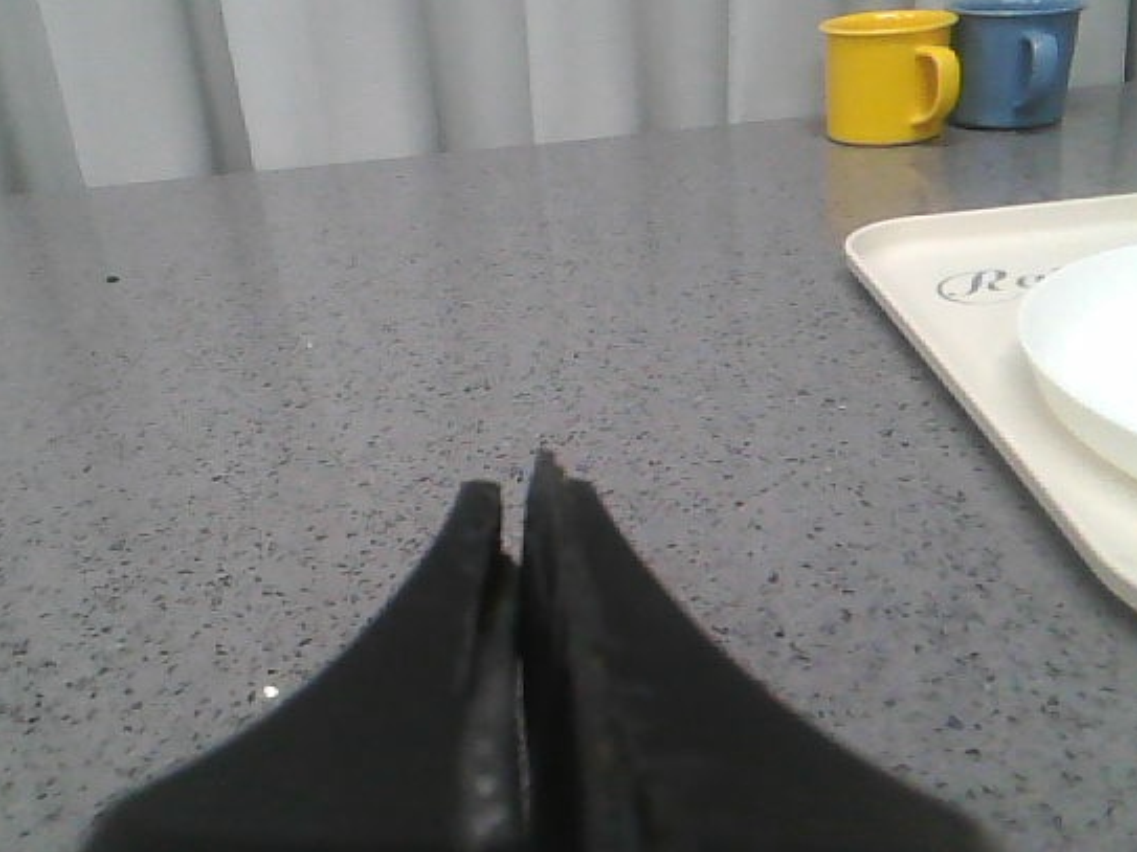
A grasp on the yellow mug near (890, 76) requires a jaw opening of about 7.6 centimeters.
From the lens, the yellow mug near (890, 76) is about 59.1 centimeters away.
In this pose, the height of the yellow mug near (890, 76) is 6.6 centimeters.
